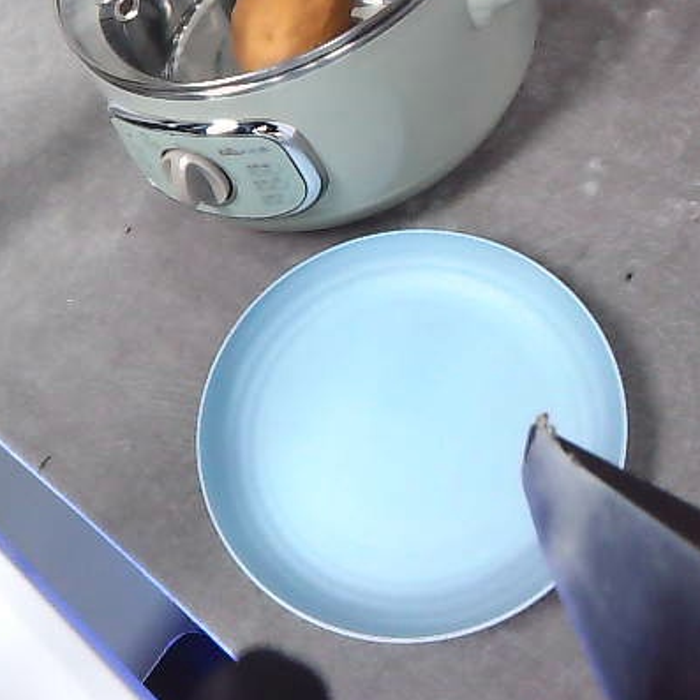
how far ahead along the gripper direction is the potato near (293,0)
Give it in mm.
About 334 mm along the axis.
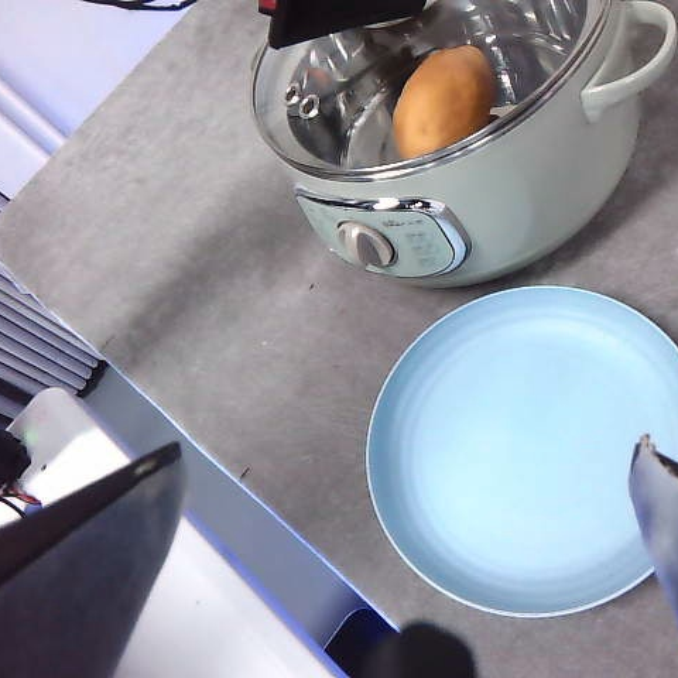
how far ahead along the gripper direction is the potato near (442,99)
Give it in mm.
About 334 mm along the axis.
